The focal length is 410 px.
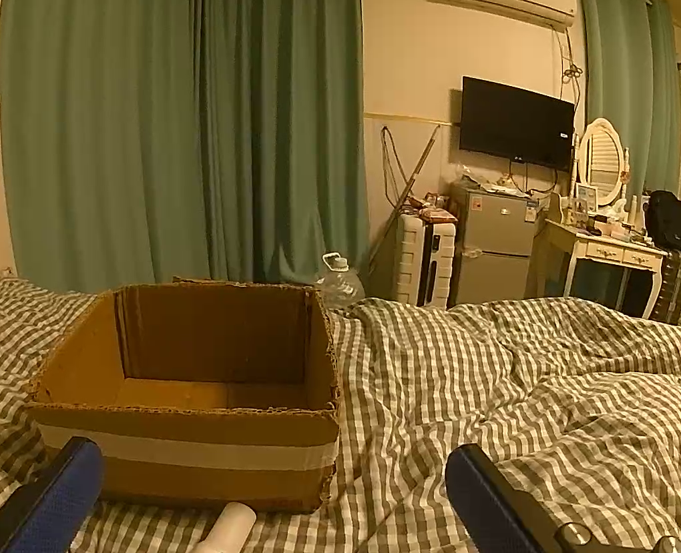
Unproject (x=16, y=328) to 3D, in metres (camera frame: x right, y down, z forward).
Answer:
(-0.538, 0.074, 0.529)

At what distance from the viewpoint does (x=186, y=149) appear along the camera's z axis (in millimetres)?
2059

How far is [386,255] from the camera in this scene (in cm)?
245.8

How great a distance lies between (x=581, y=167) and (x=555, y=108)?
0.377 m

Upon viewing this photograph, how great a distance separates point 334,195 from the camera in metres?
2.315

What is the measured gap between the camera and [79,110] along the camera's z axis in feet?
3.585

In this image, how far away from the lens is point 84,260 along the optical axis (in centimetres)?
120.1

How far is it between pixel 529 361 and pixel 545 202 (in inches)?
78.36

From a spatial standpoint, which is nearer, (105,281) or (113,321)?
(113,321)

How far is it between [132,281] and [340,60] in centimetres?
165.1

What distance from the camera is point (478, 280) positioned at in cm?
207.0

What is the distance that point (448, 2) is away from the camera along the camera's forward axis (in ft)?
6.593

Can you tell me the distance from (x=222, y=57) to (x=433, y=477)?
2464 millimetres

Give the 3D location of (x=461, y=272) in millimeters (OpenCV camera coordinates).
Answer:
(625, -30, 2061)

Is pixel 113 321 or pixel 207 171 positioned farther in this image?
pixel 207 171

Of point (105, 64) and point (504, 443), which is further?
point (105, 64)

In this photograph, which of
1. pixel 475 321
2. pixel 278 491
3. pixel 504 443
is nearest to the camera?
pixel 278 491

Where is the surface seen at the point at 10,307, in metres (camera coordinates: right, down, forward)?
(-0.597, 0.041, 0.574)

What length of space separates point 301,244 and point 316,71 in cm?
102.7

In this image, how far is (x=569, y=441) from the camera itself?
0.379 meters

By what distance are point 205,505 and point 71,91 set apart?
4.284 ft

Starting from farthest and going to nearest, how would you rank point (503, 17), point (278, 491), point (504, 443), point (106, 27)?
1. point (503, 17)
2. point (106, 27)
3. point (504, 443)
4. point (278, 491)

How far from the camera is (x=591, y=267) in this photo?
7.326 feet
